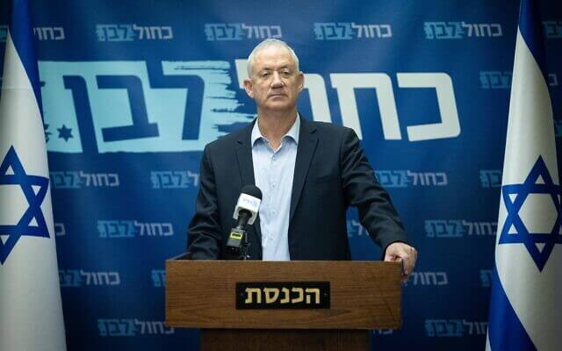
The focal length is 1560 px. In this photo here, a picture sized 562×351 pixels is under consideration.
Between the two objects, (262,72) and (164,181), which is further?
(164,181)

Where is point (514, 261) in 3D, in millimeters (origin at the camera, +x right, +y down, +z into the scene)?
(1100, 408, 7344)

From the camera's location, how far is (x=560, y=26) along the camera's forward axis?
8641mm

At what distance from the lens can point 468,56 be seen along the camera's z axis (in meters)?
8.59

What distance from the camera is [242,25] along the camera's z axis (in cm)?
868

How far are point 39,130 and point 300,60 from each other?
1.64 m

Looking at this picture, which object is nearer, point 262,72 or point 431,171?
point 262,72

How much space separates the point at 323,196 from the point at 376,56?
2.72m

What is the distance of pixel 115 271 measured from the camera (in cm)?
865

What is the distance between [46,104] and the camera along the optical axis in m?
8.63

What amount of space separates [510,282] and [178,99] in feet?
7.50

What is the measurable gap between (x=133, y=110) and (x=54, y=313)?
4.93 feet

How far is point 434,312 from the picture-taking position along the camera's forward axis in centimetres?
859

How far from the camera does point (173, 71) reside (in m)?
8.66

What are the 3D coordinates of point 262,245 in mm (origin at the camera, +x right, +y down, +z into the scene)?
(-72, 267, 5941)

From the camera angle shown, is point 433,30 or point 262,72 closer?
point 262,72

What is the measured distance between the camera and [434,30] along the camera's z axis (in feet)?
28.0

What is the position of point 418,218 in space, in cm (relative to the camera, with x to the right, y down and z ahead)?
(76, 24, 857)

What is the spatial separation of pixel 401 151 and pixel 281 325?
13.2 feet

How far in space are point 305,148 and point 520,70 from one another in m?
1.79

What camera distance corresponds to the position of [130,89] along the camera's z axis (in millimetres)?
8648
